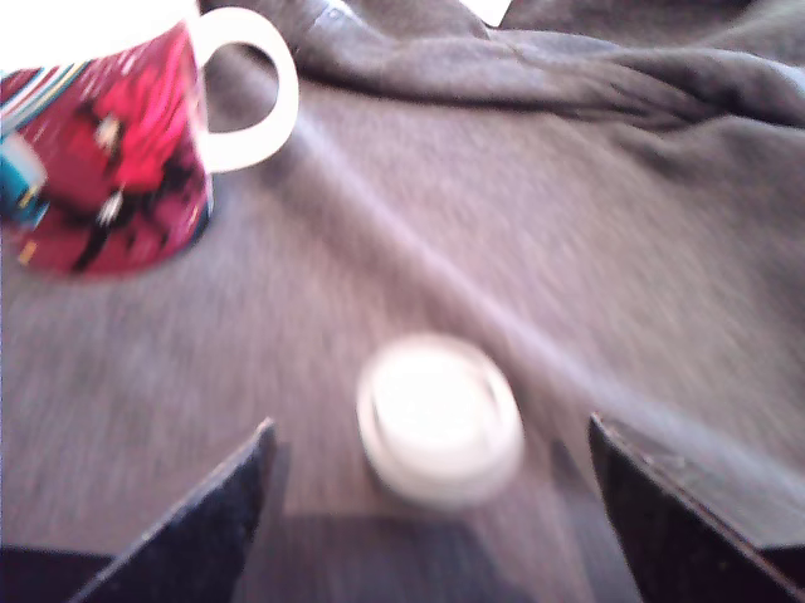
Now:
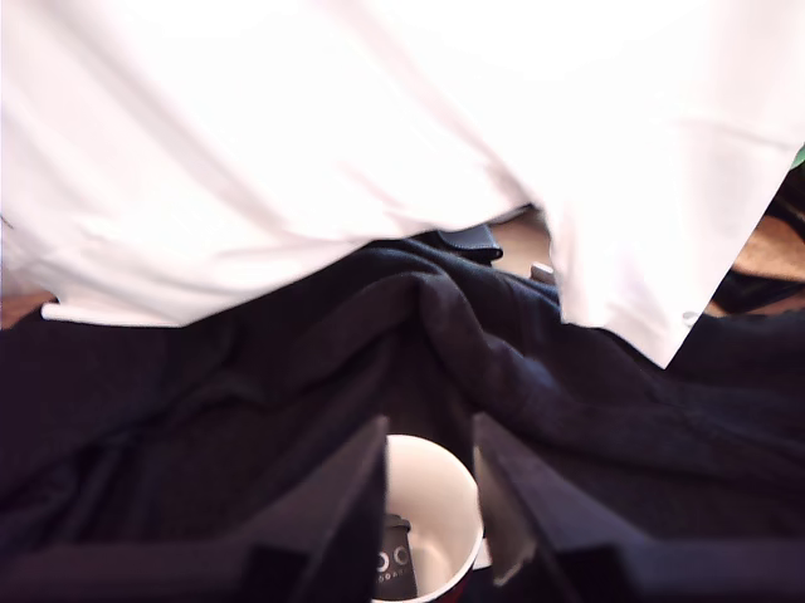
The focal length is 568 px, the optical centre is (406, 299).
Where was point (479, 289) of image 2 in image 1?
out of view
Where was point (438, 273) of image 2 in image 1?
out of view
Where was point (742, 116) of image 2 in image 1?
out of view
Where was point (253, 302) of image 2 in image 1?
out of view
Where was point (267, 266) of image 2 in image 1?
out of view
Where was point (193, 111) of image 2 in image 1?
out of view
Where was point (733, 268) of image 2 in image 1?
out of view
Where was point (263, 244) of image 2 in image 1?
out of view
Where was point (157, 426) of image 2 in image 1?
out of view
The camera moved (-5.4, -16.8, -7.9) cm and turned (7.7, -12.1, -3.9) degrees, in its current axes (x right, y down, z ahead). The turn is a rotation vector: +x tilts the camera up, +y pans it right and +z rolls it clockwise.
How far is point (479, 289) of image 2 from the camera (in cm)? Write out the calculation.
Same point in image 1: out of view, so can't triangulate
Estimated depth ~ 43.2 cm
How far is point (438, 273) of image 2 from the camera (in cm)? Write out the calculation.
Same point in image 1: out of view, so can't triangulate
Estimated depth ~ 41.2 cm
